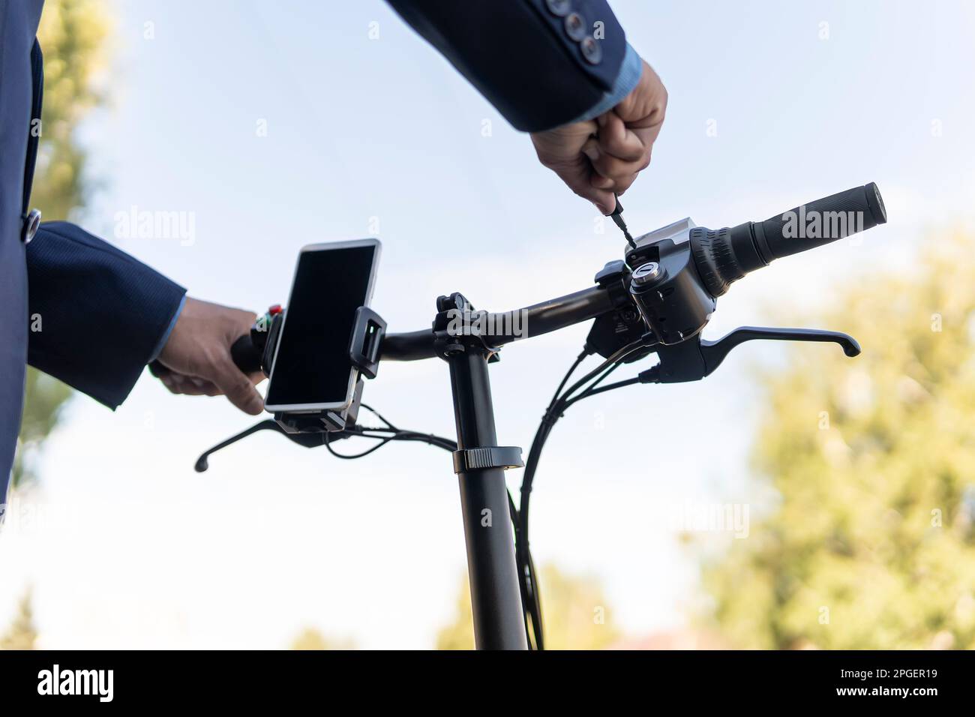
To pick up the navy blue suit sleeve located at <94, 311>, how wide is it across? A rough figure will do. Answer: Around 163 millimetres
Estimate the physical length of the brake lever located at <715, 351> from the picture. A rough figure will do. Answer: Around 161 millimetres
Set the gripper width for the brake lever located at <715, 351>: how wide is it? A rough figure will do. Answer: Around 22 millimetres
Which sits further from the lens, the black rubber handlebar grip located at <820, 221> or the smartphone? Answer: The smartphone
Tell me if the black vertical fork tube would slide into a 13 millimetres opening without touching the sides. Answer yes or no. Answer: No
